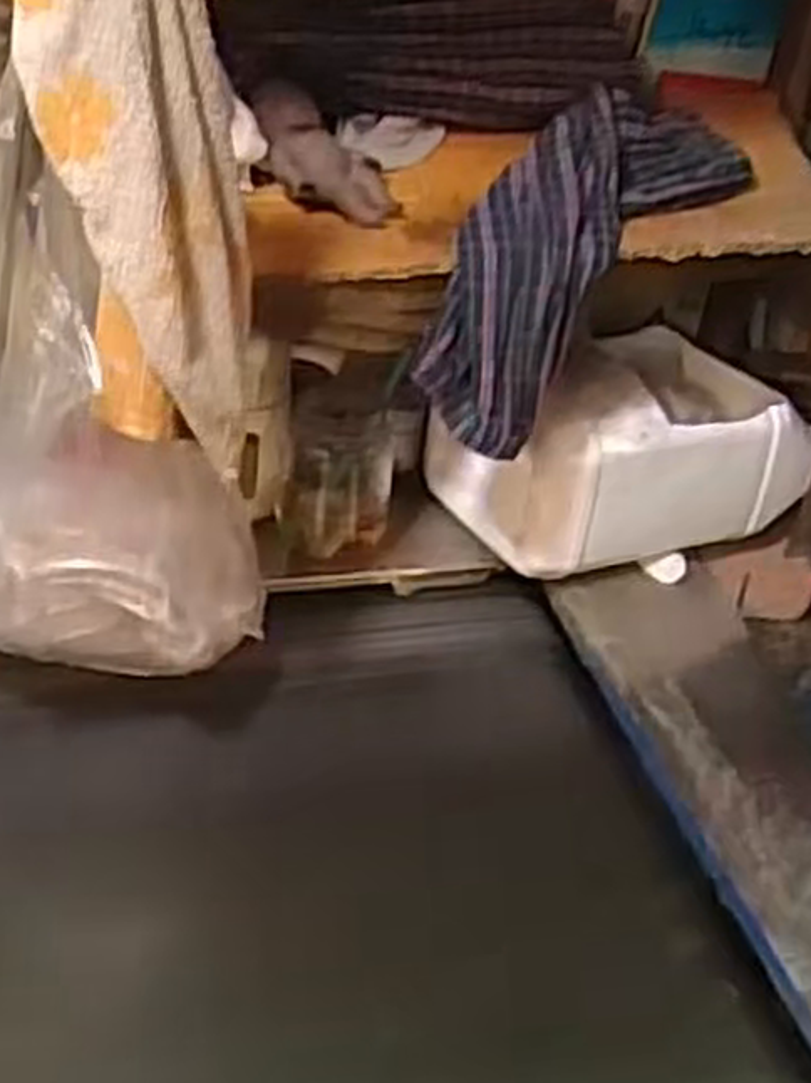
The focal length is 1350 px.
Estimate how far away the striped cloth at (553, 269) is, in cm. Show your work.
Edges: (687, 113), (431, 406)
Actual size ≈ 24.7 cm
Size in pixels = √((687 - 431)² + (406 - 113)²) = 389 px
Distance from the camera = focal length × actual size / size in pixels = 1350 × 24.7 / 389 = 85.7 cm
